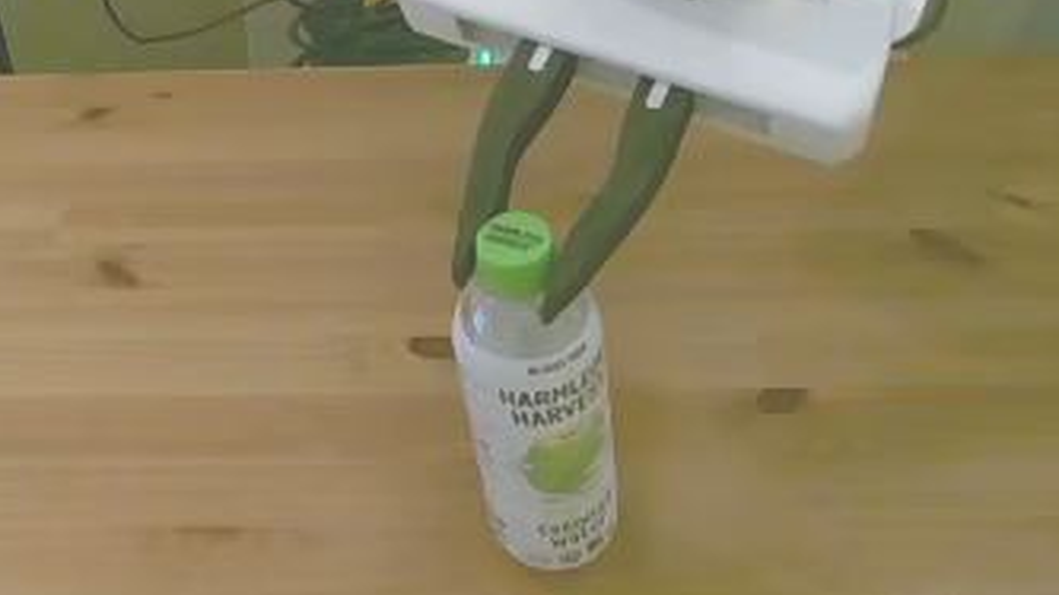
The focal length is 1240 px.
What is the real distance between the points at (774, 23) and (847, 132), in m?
0.050
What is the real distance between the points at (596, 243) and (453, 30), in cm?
11.8
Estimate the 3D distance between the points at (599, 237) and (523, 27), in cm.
9.3
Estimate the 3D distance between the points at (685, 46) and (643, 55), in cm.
1.6
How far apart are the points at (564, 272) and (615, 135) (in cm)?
5.8
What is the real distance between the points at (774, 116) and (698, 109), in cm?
3.1
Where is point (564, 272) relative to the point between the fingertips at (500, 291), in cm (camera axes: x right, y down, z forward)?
2.2, -0.9, -1.4
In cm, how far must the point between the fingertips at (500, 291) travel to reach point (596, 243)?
4.0
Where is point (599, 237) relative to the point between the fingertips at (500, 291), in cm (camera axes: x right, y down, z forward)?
3.6, -2.1, -1.0
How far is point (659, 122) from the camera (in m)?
0.473
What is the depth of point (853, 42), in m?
0.459
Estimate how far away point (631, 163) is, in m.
0.469
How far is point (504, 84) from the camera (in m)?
0.497
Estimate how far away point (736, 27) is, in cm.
47.4
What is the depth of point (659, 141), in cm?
47.0
